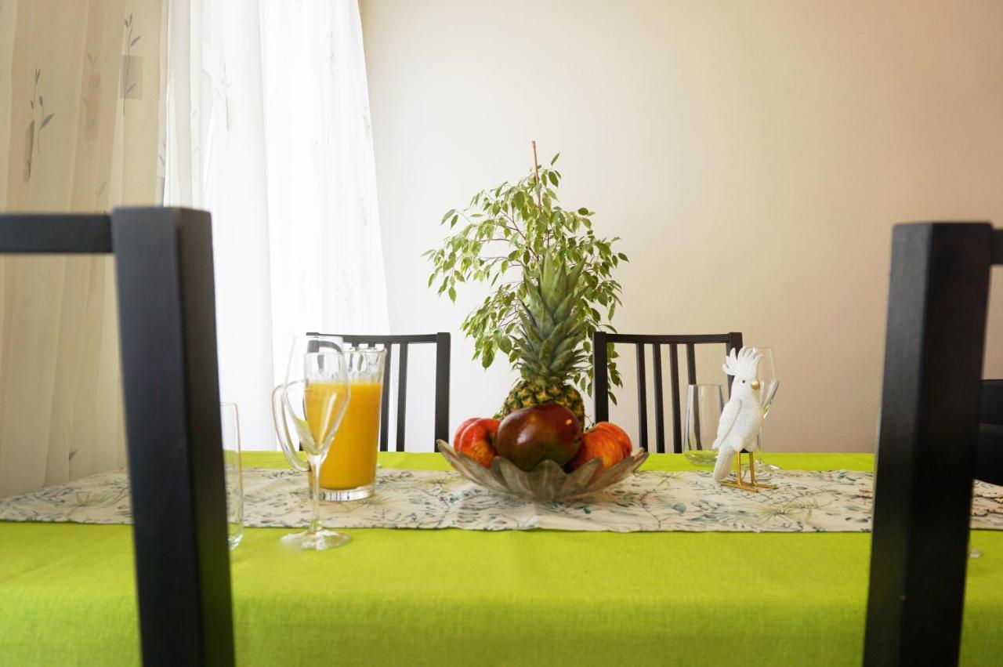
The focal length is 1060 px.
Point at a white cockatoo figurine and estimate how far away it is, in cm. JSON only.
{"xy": [740, 420], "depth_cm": 131.0}
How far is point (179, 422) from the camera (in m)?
0.760
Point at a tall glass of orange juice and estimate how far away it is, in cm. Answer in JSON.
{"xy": [357, 431], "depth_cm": 128.9}
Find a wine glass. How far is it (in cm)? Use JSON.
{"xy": [312, 422], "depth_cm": 109.8}
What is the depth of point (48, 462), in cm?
157.8
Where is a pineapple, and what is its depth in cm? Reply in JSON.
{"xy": [548, 340], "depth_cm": 148.9}
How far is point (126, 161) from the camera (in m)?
1.741
